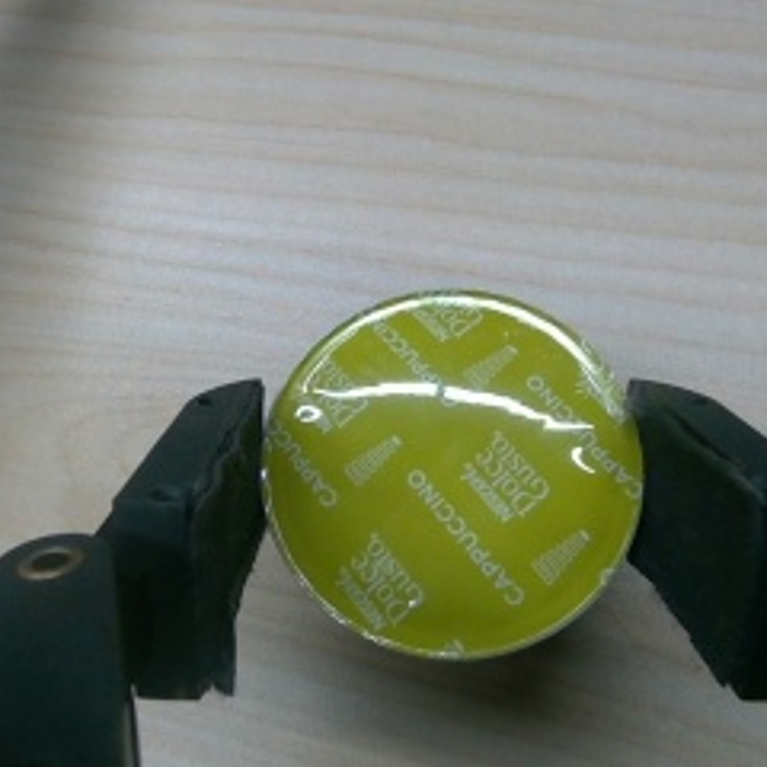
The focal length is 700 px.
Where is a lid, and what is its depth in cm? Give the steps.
Pixel: (452, 468)
Edge pixels: (321, 342), (586, 607)
Size in pixels = √((586 - 321)² + (607 - 342)²) = 375 px
Actual size ≈ 4.5 cm
Distance = focal length × actual size / size in pixels = 700 × 4.5 / 375 = 8.4 cm
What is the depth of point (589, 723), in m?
0.114
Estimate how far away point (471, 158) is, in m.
0.158
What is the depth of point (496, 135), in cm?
16.0
